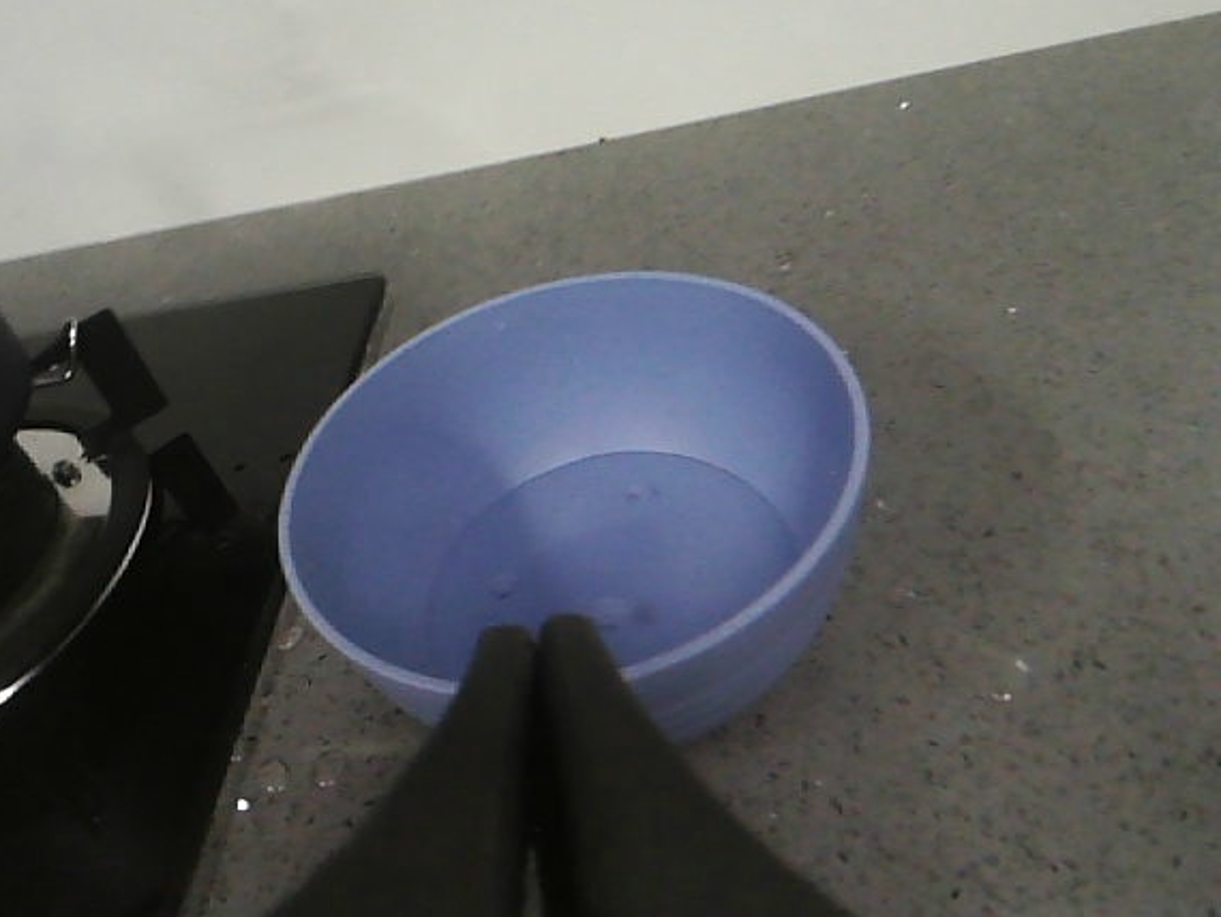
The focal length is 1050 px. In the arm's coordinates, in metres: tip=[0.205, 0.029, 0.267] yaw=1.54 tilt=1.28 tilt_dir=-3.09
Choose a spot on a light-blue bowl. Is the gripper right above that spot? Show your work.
Light-blue bowl: at (579, 489)
Spot straight below the gripper: below the picture
Error right in the picture ≈ -0.022 m
Error up in the picture ≈ 0.174 m
Picture right, in the arm's axes = (cos(yaw), sin(yaw)) = (cos(1.54), sin(1.54)) = (0.031, 1.000)
Picture up, in the arm's axes = (-sin(yaw), cos(yaw)) = (-1.000, 0.031)
Move = error right × picture right + error up × picture up = -0.022 × (0.031, 1.000) + 0.174 × (-1.000, 0.031) = (-0.175, -0.017) m
Goal = tip + move = (0.205, 0.029) + (-0.175, -0.017) = (0.030, 0.012) m
Distance to move = √((-0.175)² + (-0.017)²) = 0.176 m
Lined up (within 0.02 m)? 0.176 ≥ 0.02, so no
